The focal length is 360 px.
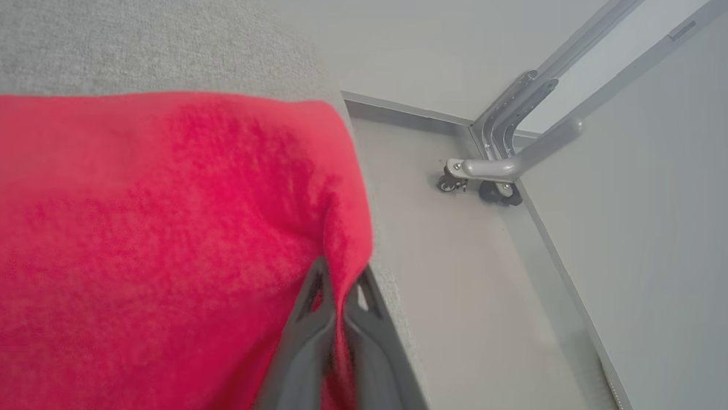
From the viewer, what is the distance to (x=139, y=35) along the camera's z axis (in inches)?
7.38

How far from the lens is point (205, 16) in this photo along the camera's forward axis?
229 mm

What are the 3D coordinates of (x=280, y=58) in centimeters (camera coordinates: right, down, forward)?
(-5.6, -9.7, 24.3)

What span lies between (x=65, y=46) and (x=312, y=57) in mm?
151

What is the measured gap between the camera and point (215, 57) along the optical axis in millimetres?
208

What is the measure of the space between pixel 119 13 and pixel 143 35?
20mm

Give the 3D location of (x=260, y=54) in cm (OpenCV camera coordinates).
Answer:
(-6.7, -9.6, 23.3)

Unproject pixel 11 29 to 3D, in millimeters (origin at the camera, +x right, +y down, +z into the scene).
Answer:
(-158, -79, 149)

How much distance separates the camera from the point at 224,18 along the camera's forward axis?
0.239 m

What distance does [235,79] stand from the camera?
204 millimetres

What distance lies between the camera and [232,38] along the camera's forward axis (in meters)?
0.228

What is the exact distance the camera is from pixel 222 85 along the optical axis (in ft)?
0.641

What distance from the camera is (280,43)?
0.253 m

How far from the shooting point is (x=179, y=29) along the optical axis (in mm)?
207
